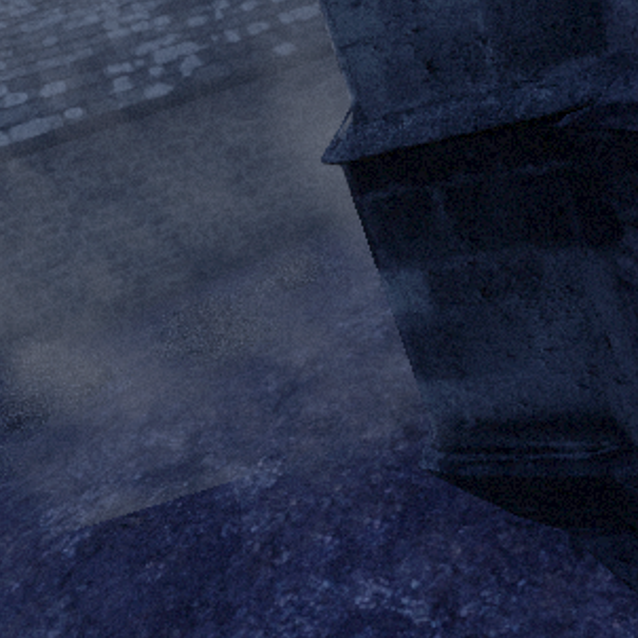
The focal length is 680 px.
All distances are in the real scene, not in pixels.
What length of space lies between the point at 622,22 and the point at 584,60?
25 cm

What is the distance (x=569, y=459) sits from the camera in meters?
3.86

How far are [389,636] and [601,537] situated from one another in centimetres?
130

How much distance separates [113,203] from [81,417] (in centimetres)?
361

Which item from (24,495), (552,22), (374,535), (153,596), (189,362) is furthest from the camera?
(189,362)

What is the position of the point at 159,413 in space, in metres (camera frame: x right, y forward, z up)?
(-1.59, 7.40, -0.93)

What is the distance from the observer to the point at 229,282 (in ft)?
35.1

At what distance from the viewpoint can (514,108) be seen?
9.80 ft

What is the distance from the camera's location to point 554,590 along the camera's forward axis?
3.71 meters

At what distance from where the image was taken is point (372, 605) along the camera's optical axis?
4.12 metres

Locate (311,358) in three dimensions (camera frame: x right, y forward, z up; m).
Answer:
(-0.04, 7.30, -0.38)

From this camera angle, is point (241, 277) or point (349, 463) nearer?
point (349, 463)

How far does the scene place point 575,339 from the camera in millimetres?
3507

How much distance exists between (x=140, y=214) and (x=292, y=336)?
12.6ft

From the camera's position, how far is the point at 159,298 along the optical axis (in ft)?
35.7

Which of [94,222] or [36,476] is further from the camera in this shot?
[94,222]

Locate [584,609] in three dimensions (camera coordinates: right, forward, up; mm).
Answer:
(1392, 3543, -1492)

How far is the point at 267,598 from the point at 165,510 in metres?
1.58

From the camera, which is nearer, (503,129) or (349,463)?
(503,129)

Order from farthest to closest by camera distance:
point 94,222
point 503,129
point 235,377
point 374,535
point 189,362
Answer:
point 94,222 → point 189,362 → point 235,377 → point 374,535 → point 503,129

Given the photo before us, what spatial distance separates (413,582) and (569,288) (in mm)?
2001

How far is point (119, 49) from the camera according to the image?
33.8ft

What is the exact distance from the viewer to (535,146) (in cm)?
306
